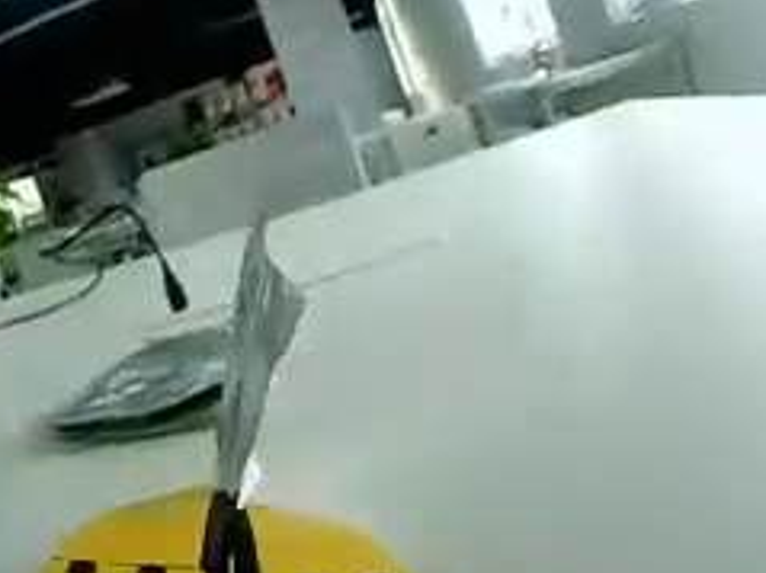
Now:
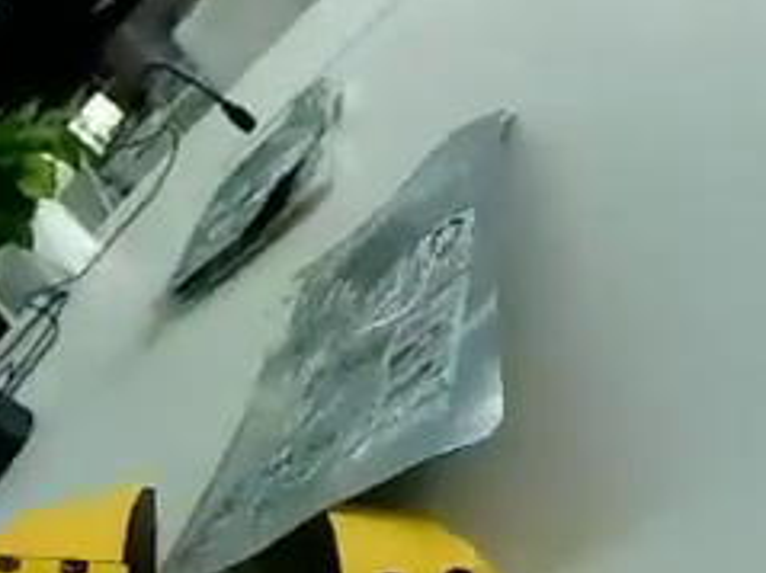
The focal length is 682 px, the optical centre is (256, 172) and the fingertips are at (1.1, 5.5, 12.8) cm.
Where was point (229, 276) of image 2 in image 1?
[117, 442]
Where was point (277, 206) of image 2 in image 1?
[193, 406]
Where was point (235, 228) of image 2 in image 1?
[144, 404]
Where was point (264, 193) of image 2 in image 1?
[187, 388]
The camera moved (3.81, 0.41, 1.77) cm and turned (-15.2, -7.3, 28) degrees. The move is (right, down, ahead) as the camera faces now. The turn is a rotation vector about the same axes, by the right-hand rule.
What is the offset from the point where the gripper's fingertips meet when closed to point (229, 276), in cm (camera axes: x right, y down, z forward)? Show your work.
Same point in image 1: (117, 442)
Lens distortion: large, but it mostly cancels out here
With the camera's turn undone = (117, 442) rotated by (15.2, 7.3, -28) degrees = (299, 264)
Parallax in x = 299 − 229 = 70 px
Pixels from centre = 299 − 256 = 43 px
Depth = (focal length × move right − pixels from centre × move ahead) ÷ parallax = (682 × 3.81 − 43 × 1.77) ÷ 70 = (2598.42 − 76.11) ÷ 70 = 2522.31 ÷ 70 = 36.0 cm
Right of the camera = (x − centre x) × depth ÷ focal length = (229 − 256) × 36.0 ÷ 682 = -1.4 cm
Down from the camera = (y − centre y) × depth ÷ focal length = (276 − 172) × 36.0 ÷ 682 = 5.5 cm
Offset = (right, down, depth) − fingertips = (-1.4, 5.5, 36.0) − (1.1, 5.5, 12.8) = (-2.5, 0.0, 23.2) cm
If I closed now, would that point be between the fingertips? no
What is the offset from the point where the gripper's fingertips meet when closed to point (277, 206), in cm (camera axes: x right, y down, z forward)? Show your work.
Same point in image 1: (193, 406)
Lens distortion: small
With the camera's turn undone = (193, 406) rotated by (15.2, 7.3, -28) degrees = (348, 205)
Parallax in x = 348 − 277 = 71 px
Pixels from centre = 348 − 256 = 92 px
Depth = (focal length × move right − pixels from centre × move ahead) ÷ parallax = (682 × 3.81 − 92 × 1.77) ÷ 71 = (2598.42 − 162.84) ÷ 71 = 2435.58 ÷ 71 = 34.3 cm
Right of the camera = (x − centre x) × depth ÷ focal length = (277 − 256) × 34.3 ÷ 682 = 1.1 cm
Down from the camera = (y − centre y) × depth ÷ focal length = (206 − 172) × 34.3 ÷ 682 = 1.7 cm
Offset = (right, down, depth) − fingertips = (1.1, 1.7, 34.3) − (1.1, 5.5, 12.8) = (0.0, -3.8, 21.5) cm
If I closed now, would that point be between the fingertips? no
